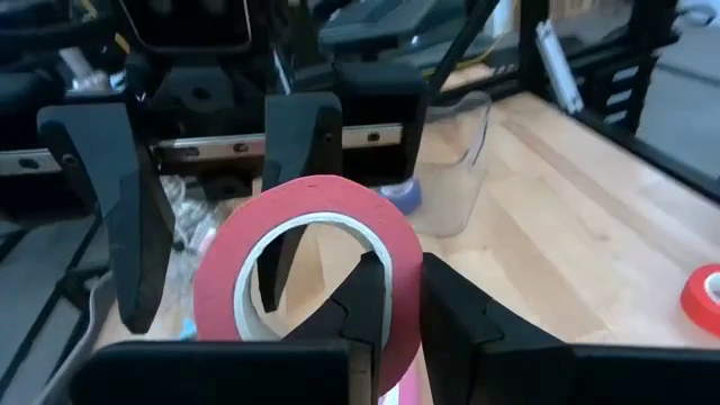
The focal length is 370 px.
[request] What is the distance between the camera and the pink tape roll at pixel column 226, row 282 in m?
[reply] 0.094m
[request] From the viewpoint of this shot, is the point at column 700, row 339 under 0.12m away?
[reply] No
[request] What's the 3D distance the point at column 700, row 339 to the pink tape roll at pixel column 226, row 282 in m?
[reply] 0.372m
